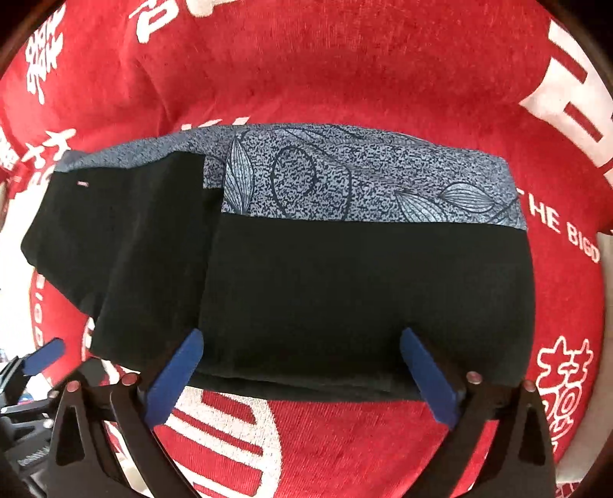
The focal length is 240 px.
For the surface at (x=381, y=349) versus the surface at (x=349, y=83), closer to the camera is the surface at (x=381, y=349).
The depth of the surface at (x=310, y=146) is 134 millimeters.
The surface at (x=331, y=429) is at a depth of 132 millimeters.
The camera sees the surface at (x=401, y=159) at a depth of 127 millimeters.
Between the surface at (x=293, y=404) and the surface at (x=381, y=349), the distance is 77 millimeters.
The surface at (x=293, y=404) lies at roughly 141 millimeters from the camera.
The Euclidean distance from the surface at (x=175, y=439) to the surface at (x=349, y=83) measures 351 millimeters.
The camera depth at the surface at (x=175, y=439) is 148 millimeters.
